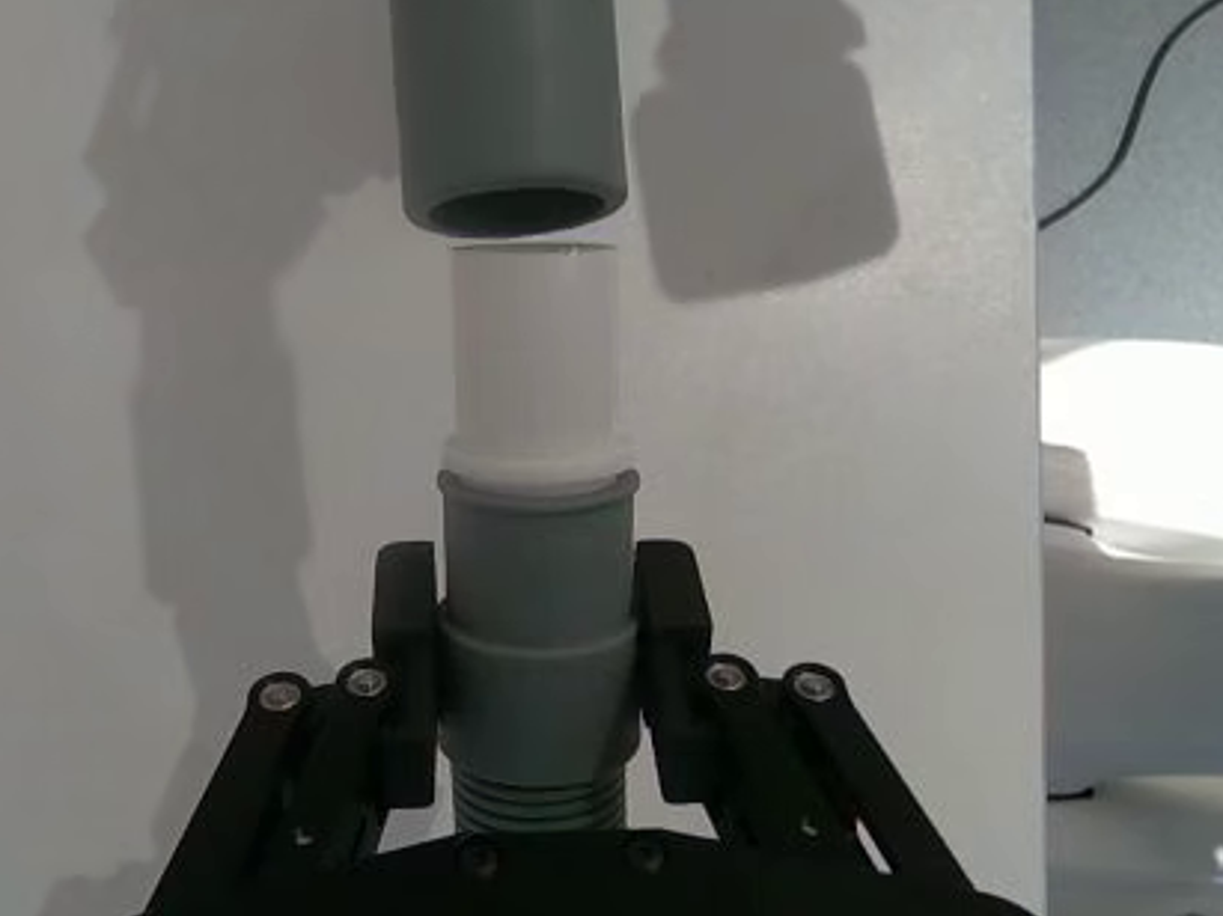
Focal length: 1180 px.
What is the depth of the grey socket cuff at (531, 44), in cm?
16.0
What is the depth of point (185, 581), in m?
0.22
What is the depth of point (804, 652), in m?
0.25
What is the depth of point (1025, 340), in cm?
27.3
